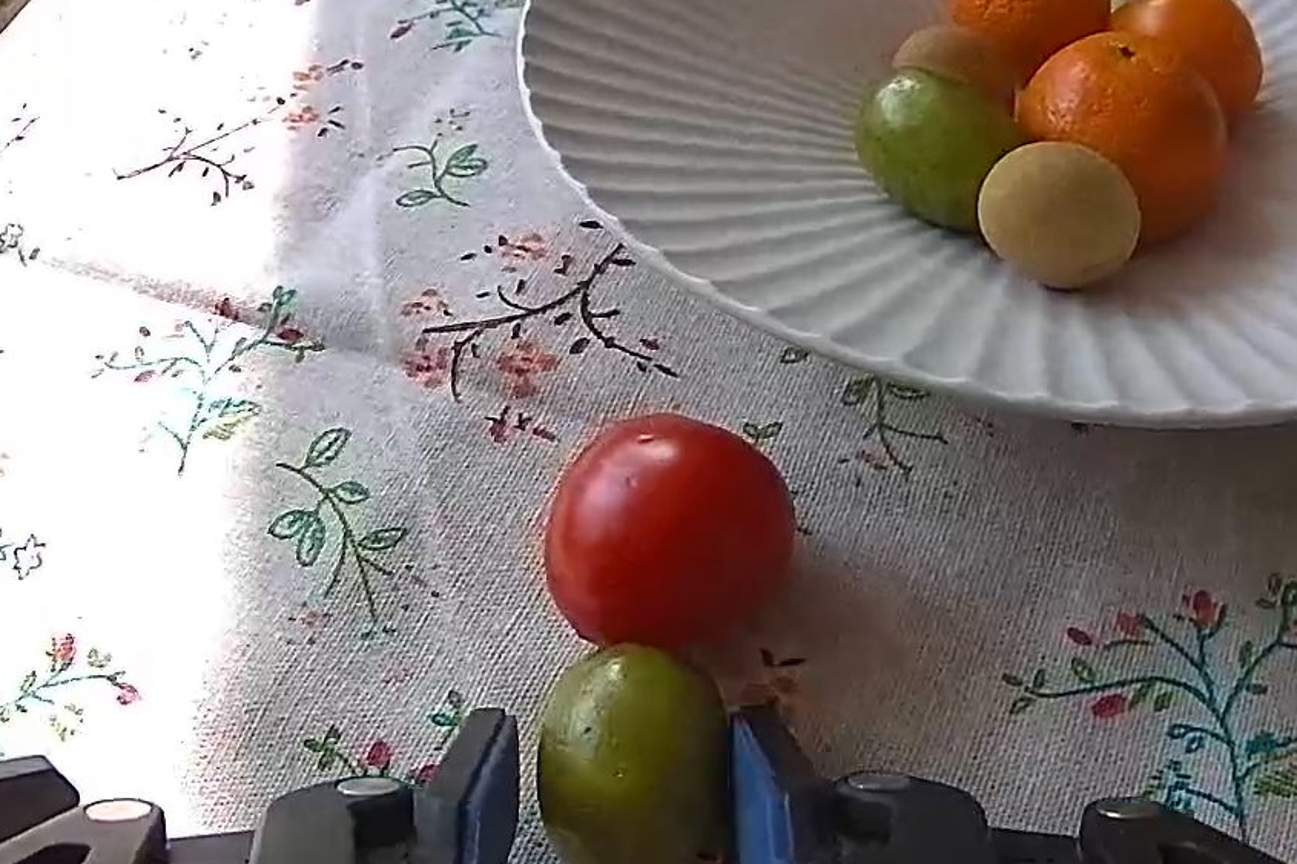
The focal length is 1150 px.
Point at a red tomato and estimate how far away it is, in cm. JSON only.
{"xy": [668, 530], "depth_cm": 16.2}
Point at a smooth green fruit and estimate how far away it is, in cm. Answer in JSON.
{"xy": [633, 752], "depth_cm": 13.2}
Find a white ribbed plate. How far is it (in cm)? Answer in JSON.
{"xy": [709, 25], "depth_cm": 23.4}
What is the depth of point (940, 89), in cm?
19.2
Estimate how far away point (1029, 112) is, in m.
0.195
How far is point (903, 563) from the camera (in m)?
0.181
